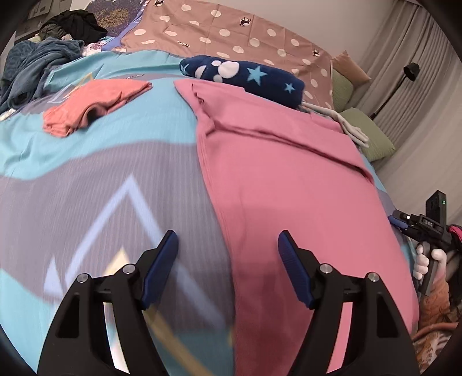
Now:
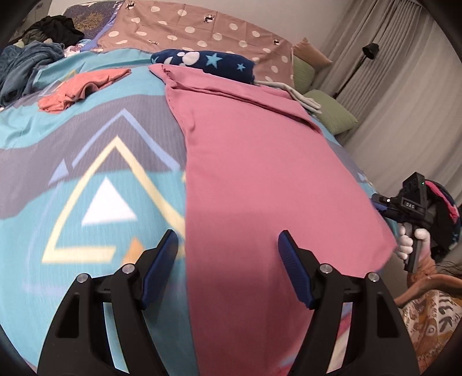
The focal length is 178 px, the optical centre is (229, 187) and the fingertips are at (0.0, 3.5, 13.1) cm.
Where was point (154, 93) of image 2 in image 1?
[180, 138]
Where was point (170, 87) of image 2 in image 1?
[204, 133]
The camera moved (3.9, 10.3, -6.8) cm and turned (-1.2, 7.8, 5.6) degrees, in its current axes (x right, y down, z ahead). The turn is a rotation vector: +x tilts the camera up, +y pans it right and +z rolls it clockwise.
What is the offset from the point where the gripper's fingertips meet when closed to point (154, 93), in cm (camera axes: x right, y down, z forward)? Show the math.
Match in image 1: (180, 138)
Lens distortion: too large to triangulate
Estimated depth ≈ 24.0 cm
Right of the camera ≈ -12.0 cm
Down from the camera ≈ -15.2 cm
From the fingertips = (right, down, depth) − fingertips = (-12.0, -15.2, 24.0) − (0.0, 3.5, 13.1) = (-12.0, -18.7, 10.9) cm
Is that point where the fingertips would close? no
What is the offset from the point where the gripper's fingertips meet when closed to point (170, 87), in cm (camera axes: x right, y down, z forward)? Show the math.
Match in image 1: (204, 133)
Lens distortion: too large to triangulate
Estimated depth ≈ 24.4 cm
Right of the camera ≈ -9.5 cm
Down from the camera ≈ -16.2 cm
From the fingertips = (right, down, depth) − fingertips = (-9.5, -16.2, 24.4) − (0.0, 3.5, 13.1) = (-9.5, -19.7, 11.3) cm
Is that point where the fingertips would close? no
